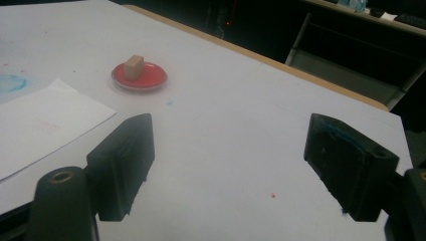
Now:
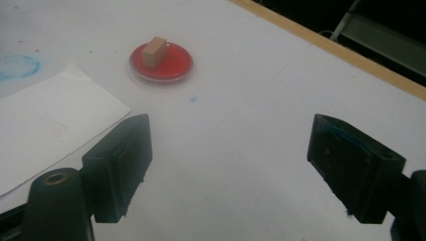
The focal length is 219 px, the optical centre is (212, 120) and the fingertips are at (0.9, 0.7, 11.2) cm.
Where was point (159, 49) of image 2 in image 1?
[138, 63]
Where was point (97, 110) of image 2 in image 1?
[85, 113]
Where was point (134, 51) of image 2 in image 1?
[114, 68]
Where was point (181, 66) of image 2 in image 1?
[157, 78]
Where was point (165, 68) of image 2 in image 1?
[143, 80]
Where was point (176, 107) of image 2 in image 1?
[156, 109]
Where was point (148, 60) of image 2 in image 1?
[129, 72]
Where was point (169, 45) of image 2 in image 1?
[145, 63]
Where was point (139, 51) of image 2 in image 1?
[120, 67]
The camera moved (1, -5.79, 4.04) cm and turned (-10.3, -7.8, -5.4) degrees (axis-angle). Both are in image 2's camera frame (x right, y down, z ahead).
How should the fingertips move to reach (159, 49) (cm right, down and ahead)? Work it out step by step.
In image 1: (138, 63)
Lens distortion: small
With the camera's turn undone = (138, 63) rotated by (10.3, 7.8, 5.4) degrees = (174, 16)
Parallax in y = 16 - 49 = -33 px
Pixels from centre = 16 - 120 = -104 px
Depth = (focal length * move down - pixels from centre * move ahead) / parallax = (219 * (-5.79) - (-104) * 4.04) / (-33) = (-1268.01 - (-420.16)) / (-33) = -847.85 / (-33) = 25.7 cm
Right of the camera = (x - centre x) * depth / focal length = (159 - 212) * 25.7 / 219 = -6.2 cm
Down from the camera = (y - centre y) * depth / focal length = (49 - 120) * 25.7 / 219 = -8.3 cm
From the fingertips = (right, down, depth) - fingertips = (-6.2, -8.3, 25.7) - (0.9, 0.7, 11.2) = (-7.1, -9.0, 14.5) cm
Would closing now pinch that exact spot? no
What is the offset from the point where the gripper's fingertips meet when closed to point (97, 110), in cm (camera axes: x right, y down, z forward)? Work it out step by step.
In image 1: (85, 113)
Lens distortion: small
With the camera's turn undone = (85, 113) rotated by (10.3, 7.8, 5.4) degrees = (122, 65)
Parallax in y = 65 - 110 = -45 px
Pixels from centre = 65 - 120 = -55 px
Depth = (focal length * move down - pixels from centre * move ahead) / parallax = (219 * (-5.79) - (-55) * 4.04) / (-45) = (-1268.01 - (-222.2)) / (-45) = -1045.81 / (-45) = 23.2 cm
Right of the camera = (x - centre x) * depth / focal length = (97 - 212) * 23.2 / 219 = -12.2 cm
Down from the camera = (y - centre y) * depth / focal length = (110 - 120) * 23.2 / 219 = -1.1 cm
From the fingertips = (right, down, depth) - fingertips = (-12.2, -1.1, 23.2) - (0.9, 0.7, 11.2) = (-13.1, -1.8, 12.0) cm
Would closing now pinch that exact spot? no
